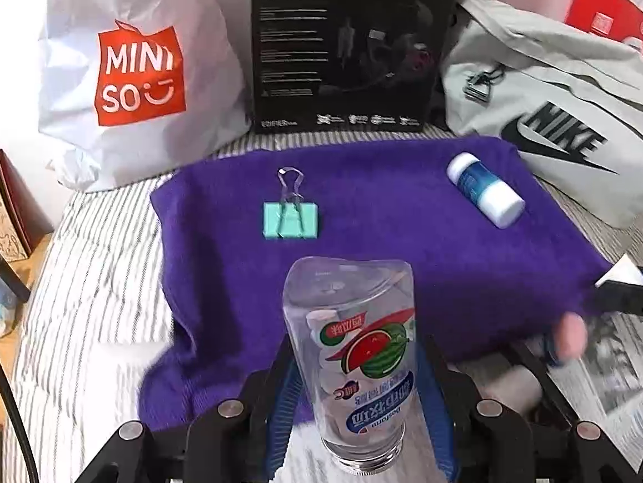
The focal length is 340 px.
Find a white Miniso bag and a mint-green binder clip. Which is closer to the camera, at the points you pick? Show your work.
White Miniso bag: at (143, 79), depth ≈ 20.7 cm
Mint-green binder clip: at (291, 218), depth ≈ 26.2 cm
Compare the depths: 20.7 < 26.2
Closer to the camera: white Miniso bag
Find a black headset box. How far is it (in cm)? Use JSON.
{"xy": [350, 14], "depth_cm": 27.8}
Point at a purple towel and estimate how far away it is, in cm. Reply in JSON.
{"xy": [387, 200], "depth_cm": 30.8}
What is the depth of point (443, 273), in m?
0.26
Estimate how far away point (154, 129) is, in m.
0.25
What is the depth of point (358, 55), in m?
0.32
